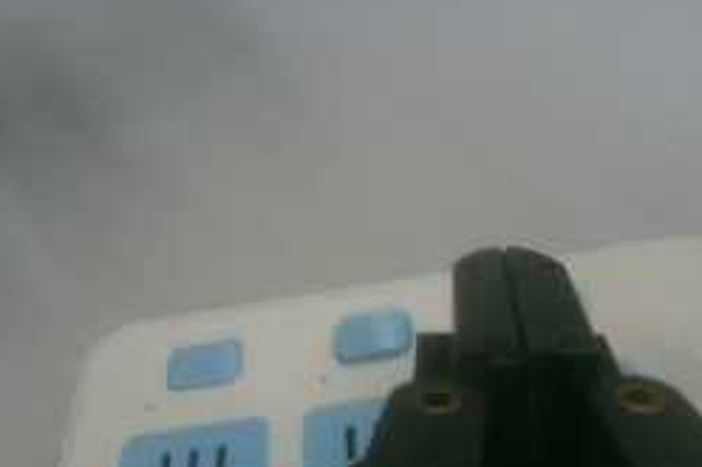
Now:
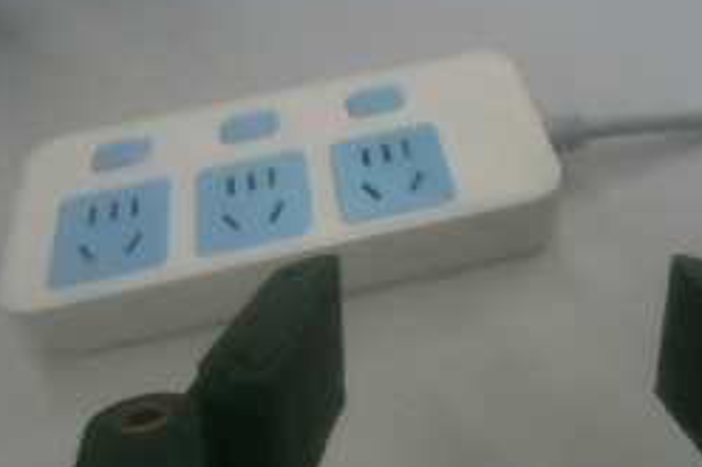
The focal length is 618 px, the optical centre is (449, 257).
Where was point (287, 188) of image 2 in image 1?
hidden
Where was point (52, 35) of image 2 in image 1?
[127, 130]
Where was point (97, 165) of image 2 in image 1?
[174, 380]
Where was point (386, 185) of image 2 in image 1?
hidden
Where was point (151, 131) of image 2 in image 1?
[245, 329]
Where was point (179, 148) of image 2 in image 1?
[281, 364]
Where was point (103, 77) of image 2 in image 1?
[183, 195]
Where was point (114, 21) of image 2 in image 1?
[199, 114]
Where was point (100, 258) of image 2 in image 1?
out of view
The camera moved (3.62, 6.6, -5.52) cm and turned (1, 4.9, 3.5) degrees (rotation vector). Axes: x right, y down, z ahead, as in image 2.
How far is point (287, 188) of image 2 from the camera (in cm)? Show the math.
Match in image 1: hidden, so can't triangulate
Depth by eye ~ 18.5 cm
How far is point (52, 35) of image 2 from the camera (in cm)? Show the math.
Match in image 1: (127, 130)
Lens distortion: small
Corrected for the turn = (127, 130) rotated by (-1, -4.9, -3.5) degrees = (50, 157)
Disparity in y = 157 - 35 = 122 px
Pixels from centre = 157 - 257 = -100 px
Depth = (focal length * move down - pixels from centre * move ahead) / disparity = (618 * 6.6 - (-100) * (-5.52)) / 122 = (4078.8 - 552) / 122 = 3526.8 / 122 = 28.9 cm
